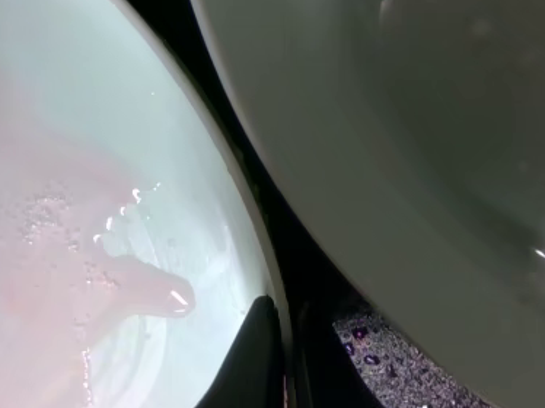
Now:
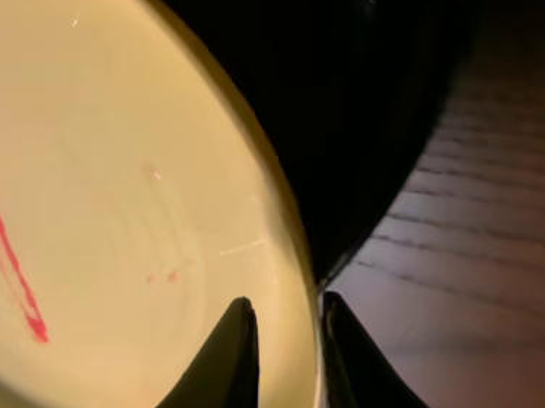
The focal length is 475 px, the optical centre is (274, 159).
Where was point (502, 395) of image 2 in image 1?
out of view
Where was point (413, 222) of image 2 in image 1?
out of view
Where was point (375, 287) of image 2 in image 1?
out of view
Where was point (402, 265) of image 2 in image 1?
out of view
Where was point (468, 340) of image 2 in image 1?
out of view
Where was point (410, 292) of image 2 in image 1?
out of view
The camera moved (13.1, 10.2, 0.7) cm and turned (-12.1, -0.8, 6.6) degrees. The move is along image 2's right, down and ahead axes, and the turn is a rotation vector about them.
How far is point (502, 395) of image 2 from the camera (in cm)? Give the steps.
Match in image 1: out of view, so can't triangulate
Estimated depth ~ 14.4 cm
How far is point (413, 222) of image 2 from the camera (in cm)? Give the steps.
Match in image 1: out of view, so can't triangulate
Estimated depth ~ 12.1 cm
